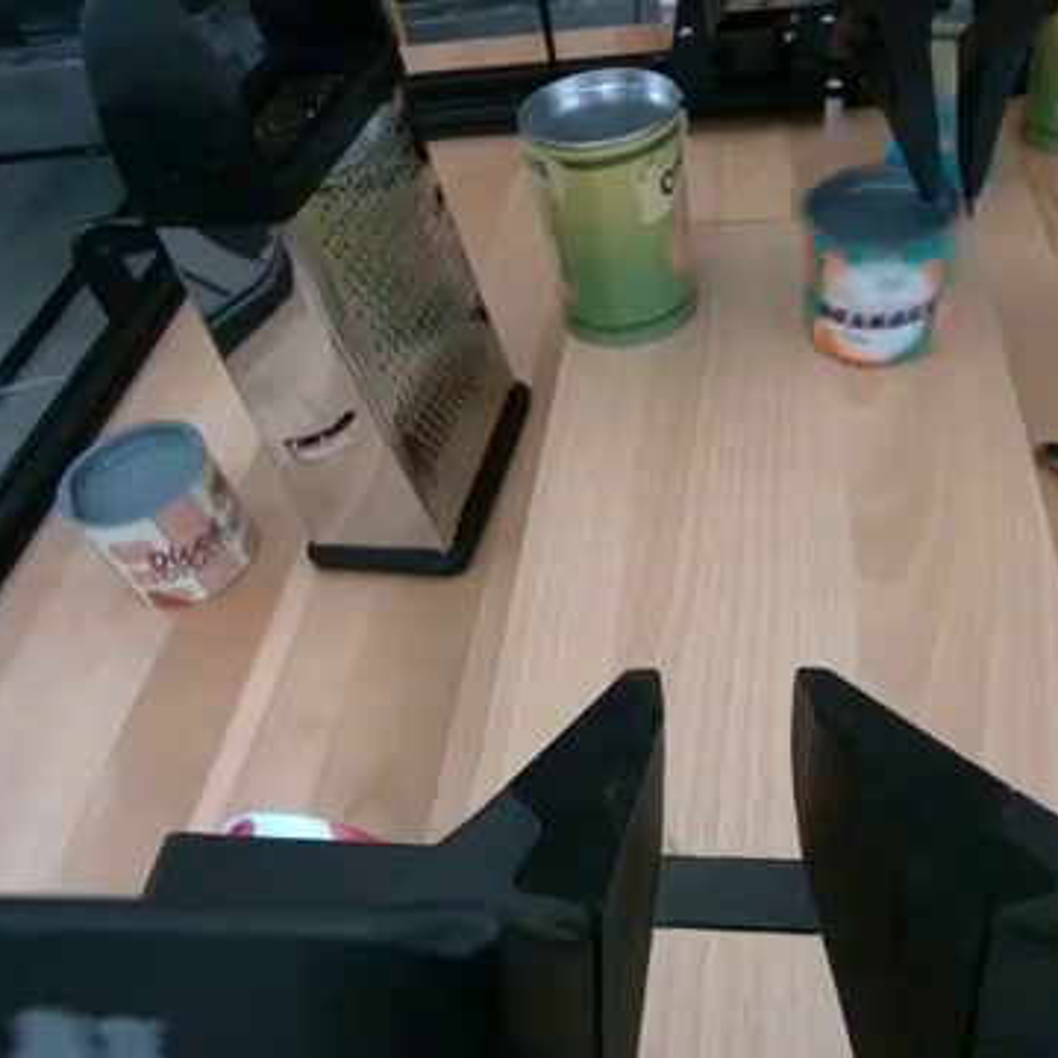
> Seen from the camera, is the motion right or left when the hand shifts sideways from where the can @ (603, 121) is to where the grater @ (263, 142) is?
Left.
> If the grater @ (263, 142)'s image x-coordinate (increasing rightward) were mistakenly reported using the can @ (603, 121)'s, would the value be too small or too large?
Too large.
